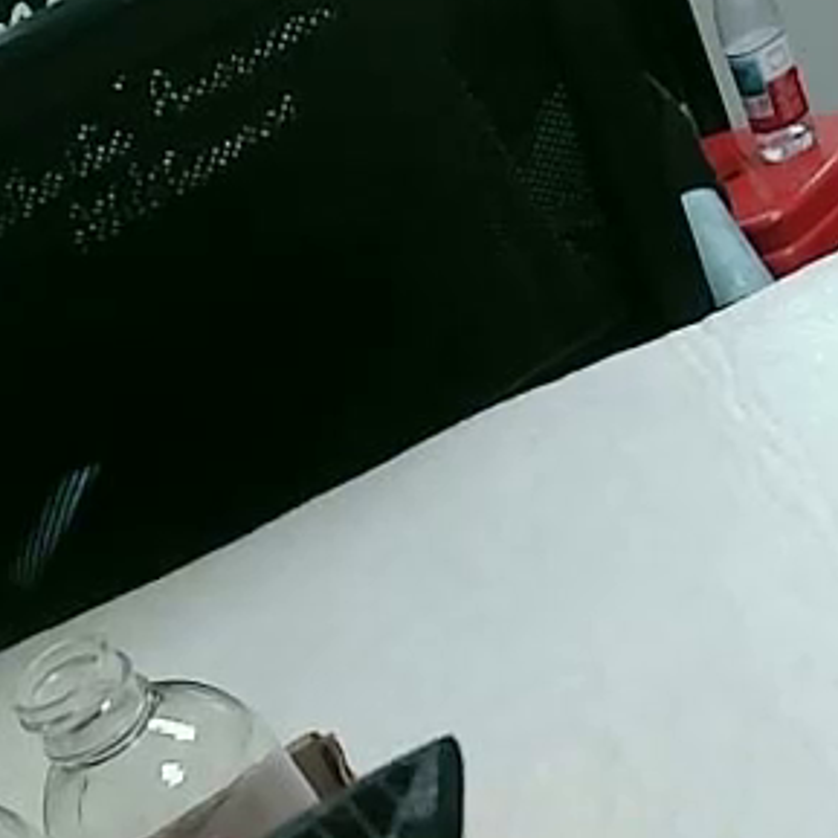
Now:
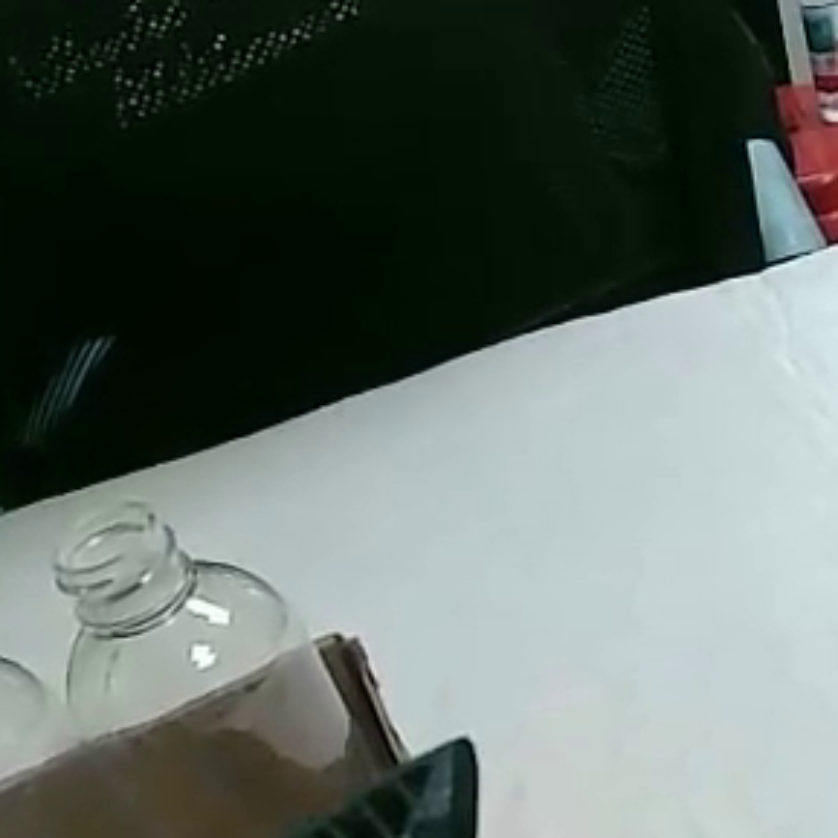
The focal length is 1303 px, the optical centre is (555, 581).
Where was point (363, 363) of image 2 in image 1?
[336, 459]
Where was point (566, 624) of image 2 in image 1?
[547, 692]
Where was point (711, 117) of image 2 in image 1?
[640, 177]
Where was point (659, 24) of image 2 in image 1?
[576, 98]
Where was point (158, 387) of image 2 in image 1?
[138, 509]
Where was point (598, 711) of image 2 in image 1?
[585, 774]
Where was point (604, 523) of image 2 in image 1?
[574, 587]
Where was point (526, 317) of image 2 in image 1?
[489, 393]
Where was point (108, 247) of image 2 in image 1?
[73, 382]
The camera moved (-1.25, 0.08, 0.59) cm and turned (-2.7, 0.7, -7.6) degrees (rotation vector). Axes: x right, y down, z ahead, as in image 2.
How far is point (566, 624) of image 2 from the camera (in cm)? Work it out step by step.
Same point in image 1: (547, 692)
Lens distortion: small
Corrected for the turn = (547, 692) rotated by (2.7, -0.7, 7.6) degrees = (521, 627)
Parallax in x = 521 − 566 = -45 px
Pixels from centre = 521 − 555 = -34 px
Depth = (focal length × move right − pixels from centre × move ahead) / parallax = (1303 × (-1.25) − (-34) × 0.59) / (-45) = (-1628.75 − (-20.06)) / (-45) = -1608.69 / (-45) = 35.7 cm
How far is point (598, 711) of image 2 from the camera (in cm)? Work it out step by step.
Same point in image 1: (585, 774)
Lens distortion: small
Corrected for the turn = (585, 774) rotated by (2.7, -0.7, 7.6) degrees = (547, 713)
Parallax in x = 547 − 598 = -51 px
Pixels from centre = 547 − 555 = -8 px
Depth = (focal length × move right − pixels from centre × move ahead) / parallax = (1303 × (-1.25) − (-8) × 0.59) / (-51) = (-1628.75 − (-4.72)) / (-51) = -1624.03 / (-51) = 31.8 cm
